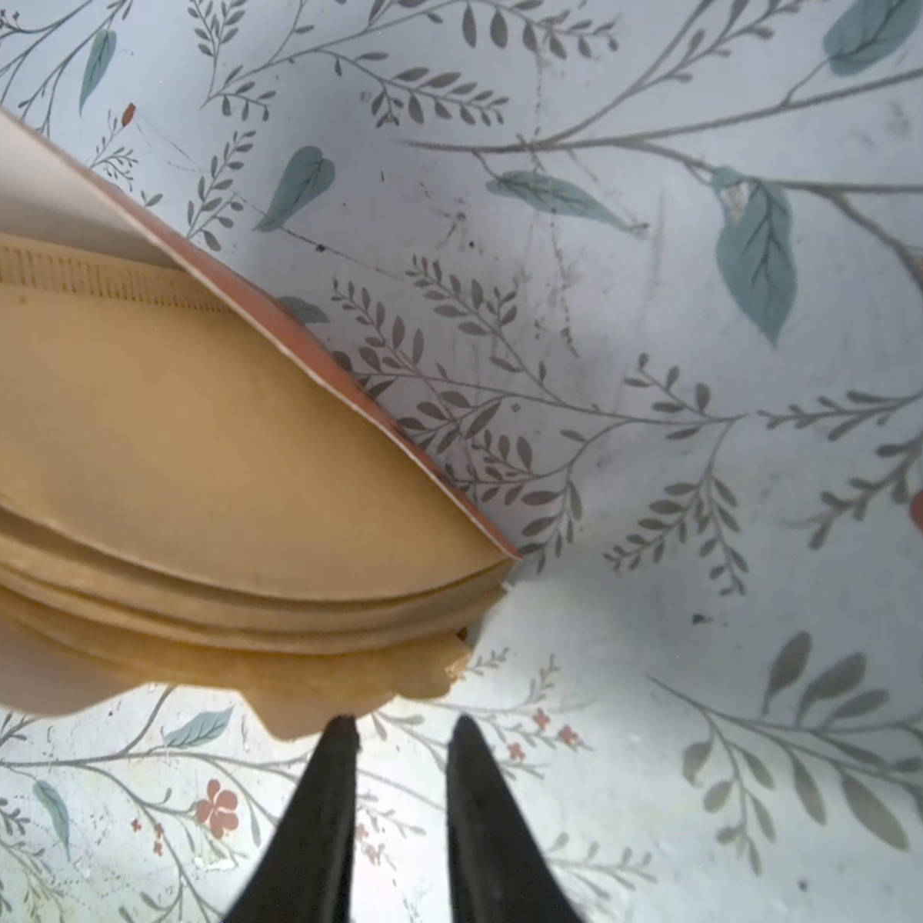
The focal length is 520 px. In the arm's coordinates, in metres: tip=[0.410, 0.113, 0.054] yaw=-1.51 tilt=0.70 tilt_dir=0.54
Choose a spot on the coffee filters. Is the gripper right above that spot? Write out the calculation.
Coffee filters: at (106, 447)
Spot straight below the gripper: (451, 689)
Error right in the picture ~ -0.039 m
Error up in the picture ~ 0.049 m
Picture right, in the arm's axes = (cos(yaw), sin(yaw)) = (cos(-1.51), sin(-1.51)) = (0.061, -0.998)
Picture up, in the arm's axes = (-sin(yaw), cos(yaw)) = (0.998, 0.061)
Move = error right * picture right + error up * picture up = -0.039 * (0.061, -0.998) + 0.049 * (0.998, 0.061) = (0.047, 0.042) m
Goal = tip + move = (0.410, 0.113) + (0.047, 0.042) = (0.457, 0.155) m
Length of the move = sqrt(0.047**2 + 0.042**2) = 0.063 m
Lined up (within 0.02 m)? 0.063 >= 0.02, so no
